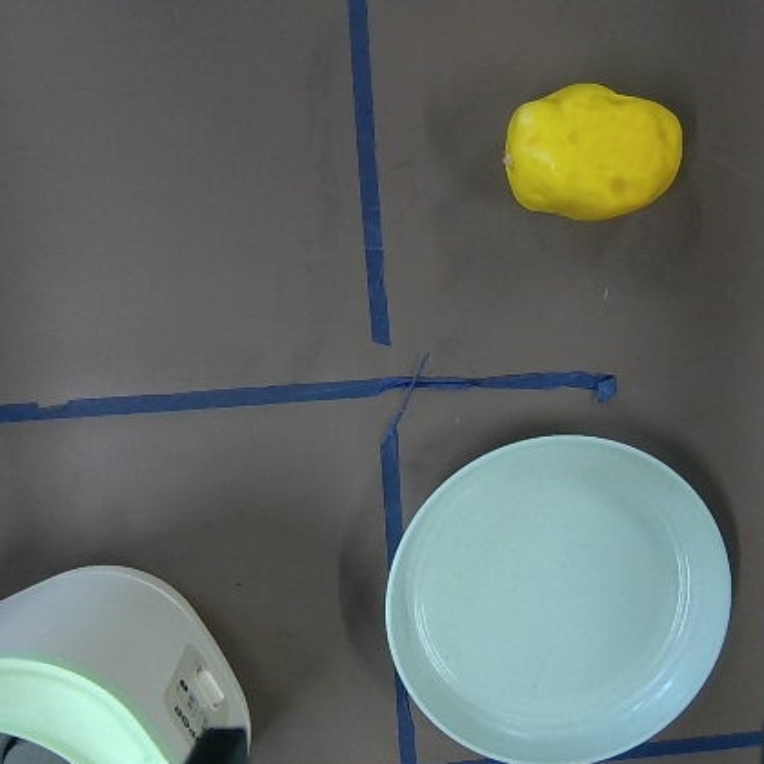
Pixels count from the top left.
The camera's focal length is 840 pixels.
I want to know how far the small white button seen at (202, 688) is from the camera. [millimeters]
Around 409 mm.
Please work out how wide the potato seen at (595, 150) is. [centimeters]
About 9.0 cm across.
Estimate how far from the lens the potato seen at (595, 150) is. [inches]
The depth is 16.2 in.
